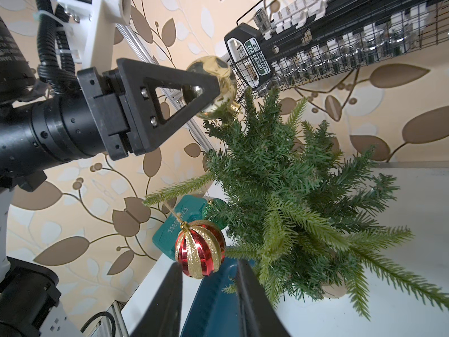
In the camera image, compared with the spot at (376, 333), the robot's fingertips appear higher.
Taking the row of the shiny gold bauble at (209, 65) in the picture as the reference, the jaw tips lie below it.
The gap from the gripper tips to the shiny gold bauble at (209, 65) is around 164 millimeters.
